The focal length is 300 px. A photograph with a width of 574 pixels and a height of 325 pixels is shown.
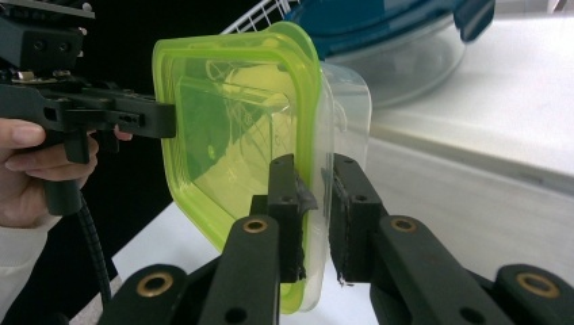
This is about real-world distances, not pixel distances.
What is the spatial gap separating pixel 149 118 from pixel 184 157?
0.04 m

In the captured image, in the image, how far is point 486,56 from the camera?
0.22 metres

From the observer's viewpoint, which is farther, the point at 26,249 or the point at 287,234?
the point at 26,249

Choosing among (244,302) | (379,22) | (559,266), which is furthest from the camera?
(559,266)

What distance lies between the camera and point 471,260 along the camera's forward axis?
0.990ft

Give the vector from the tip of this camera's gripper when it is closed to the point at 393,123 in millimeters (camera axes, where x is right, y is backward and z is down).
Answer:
(69, -102, -35)

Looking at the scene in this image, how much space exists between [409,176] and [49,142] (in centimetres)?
39.0

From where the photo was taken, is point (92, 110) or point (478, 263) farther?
point (478, 263)

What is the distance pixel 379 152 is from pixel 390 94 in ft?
0.74

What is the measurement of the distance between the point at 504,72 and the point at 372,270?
0.21 metres

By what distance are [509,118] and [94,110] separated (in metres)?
0.26

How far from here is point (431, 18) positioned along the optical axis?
0.17 metres

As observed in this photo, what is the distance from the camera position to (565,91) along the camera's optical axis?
176mm

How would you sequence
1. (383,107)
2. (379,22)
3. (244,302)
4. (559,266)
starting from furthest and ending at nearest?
(559,266), (383,107), (379,22), (244,302)

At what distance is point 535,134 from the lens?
162mm

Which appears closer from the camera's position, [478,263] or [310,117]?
[310,117]

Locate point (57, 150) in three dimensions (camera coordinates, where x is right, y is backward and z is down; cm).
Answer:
(-17.0, -21.7, -0.8)

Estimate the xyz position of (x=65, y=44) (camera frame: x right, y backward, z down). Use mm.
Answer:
(-161, -213, -86)

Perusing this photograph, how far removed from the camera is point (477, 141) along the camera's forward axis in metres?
0.17

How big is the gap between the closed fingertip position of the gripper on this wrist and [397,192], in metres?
0.31

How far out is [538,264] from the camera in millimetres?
276

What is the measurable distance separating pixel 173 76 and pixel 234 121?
0.217ft

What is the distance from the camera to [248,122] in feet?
0.57

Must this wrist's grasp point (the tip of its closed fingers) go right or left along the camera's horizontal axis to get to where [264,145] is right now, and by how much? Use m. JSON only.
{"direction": "left", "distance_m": 0.022}

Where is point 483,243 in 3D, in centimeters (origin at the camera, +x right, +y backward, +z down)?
(20.8, -30.8, 8.5)

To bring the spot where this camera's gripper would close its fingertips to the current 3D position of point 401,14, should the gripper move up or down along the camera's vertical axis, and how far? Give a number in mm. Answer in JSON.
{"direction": "up", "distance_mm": 95}

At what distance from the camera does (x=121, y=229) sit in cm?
93.5
